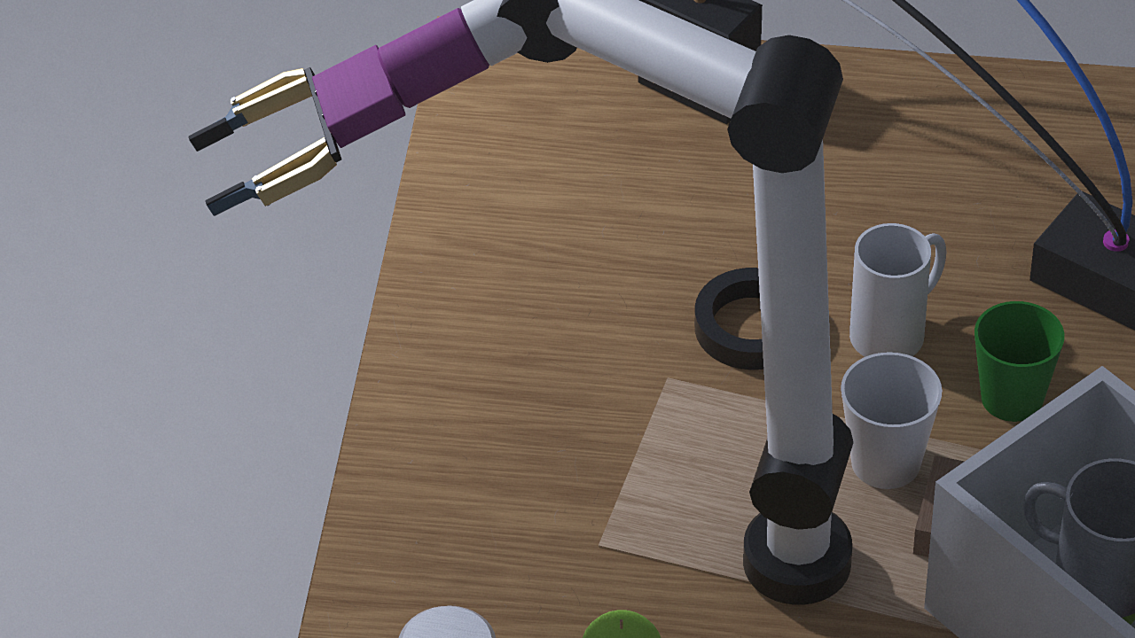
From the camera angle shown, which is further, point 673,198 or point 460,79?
point 673,198

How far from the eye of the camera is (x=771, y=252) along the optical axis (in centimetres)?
286.3

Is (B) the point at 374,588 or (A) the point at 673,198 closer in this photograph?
(B) the point at 374,588

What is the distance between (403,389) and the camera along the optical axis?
333.0 centimetres

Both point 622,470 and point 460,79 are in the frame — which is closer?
point 460,79

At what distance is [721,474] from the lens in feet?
10.666

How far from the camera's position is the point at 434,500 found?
10.623ft

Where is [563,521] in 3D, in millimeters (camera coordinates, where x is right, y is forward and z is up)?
(-4, 3219, -181)

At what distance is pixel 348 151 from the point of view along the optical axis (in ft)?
15.780

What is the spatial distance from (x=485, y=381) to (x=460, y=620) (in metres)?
0.311

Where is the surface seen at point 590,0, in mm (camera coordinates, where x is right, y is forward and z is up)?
(18, 2928, 259)

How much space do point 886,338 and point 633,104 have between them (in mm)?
421

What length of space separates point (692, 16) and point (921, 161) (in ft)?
0.874

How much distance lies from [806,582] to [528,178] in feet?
1.940

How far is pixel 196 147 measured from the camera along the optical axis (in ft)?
10.051

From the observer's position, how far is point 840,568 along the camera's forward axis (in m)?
3.133

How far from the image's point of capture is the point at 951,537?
119.85 inches
